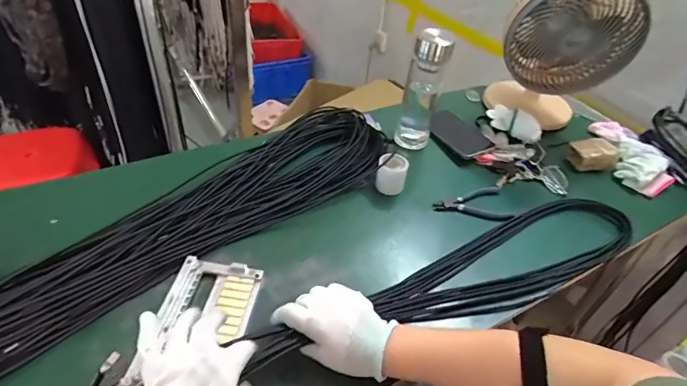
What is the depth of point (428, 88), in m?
0.734
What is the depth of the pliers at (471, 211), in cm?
70.2
